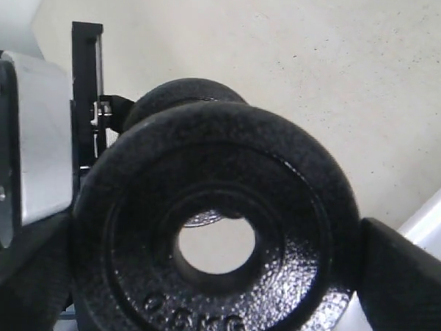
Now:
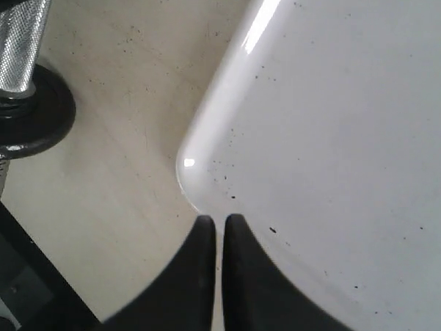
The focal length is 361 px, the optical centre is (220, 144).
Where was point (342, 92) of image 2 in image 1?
out of view
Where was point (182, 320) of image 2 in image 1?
on the gripper
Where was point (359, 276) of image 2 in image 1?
out of view
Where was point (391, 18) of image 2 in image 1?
out of view
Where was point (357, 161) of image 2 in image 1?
out of view
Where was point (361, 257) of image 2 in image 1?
out of view
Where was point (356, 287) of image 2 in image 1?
out of view
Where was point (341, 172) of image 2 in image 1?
out of view
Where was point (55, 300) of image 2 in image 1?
out of view
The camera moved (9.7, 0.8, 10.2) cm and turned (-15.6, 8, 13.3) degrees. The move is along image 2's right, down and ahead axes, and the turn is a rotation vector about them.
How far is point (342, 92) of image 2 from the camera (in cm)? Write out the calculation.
Match in image 1: out of view, so can't triangulate
Estimated depth ≈ 18.0 cm
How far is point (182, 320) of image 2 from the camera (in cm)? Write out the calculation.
Match in image 1: it moves with the camera, so can't triangulate
Estimated depth ≈ 6.3 cm
